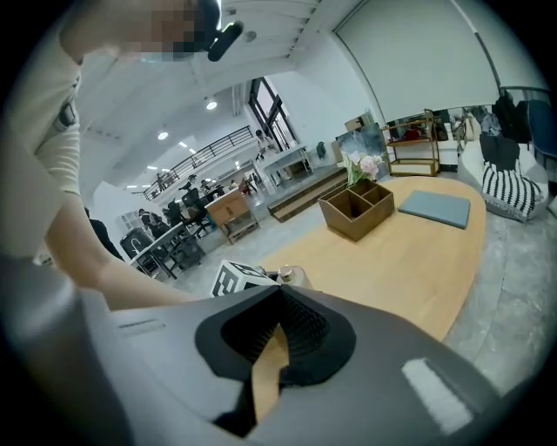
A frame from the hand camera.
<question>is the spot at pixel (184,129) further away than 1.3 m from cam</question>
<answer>yes</answer>
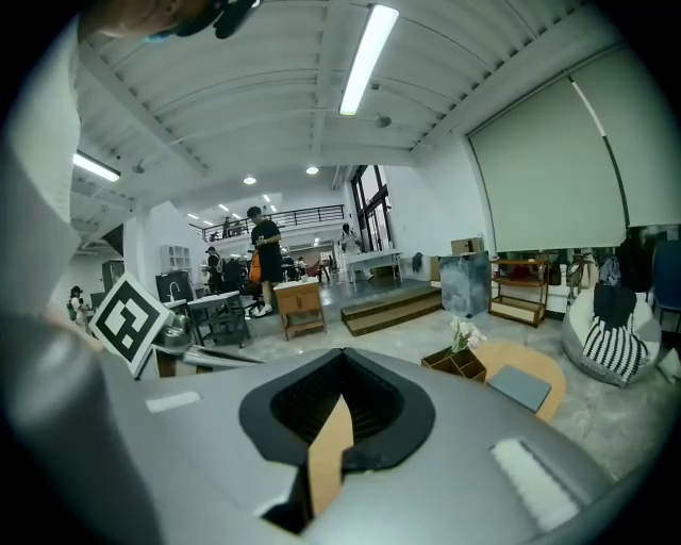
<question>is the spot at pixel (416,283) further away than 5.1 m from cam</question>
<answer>no</answer>
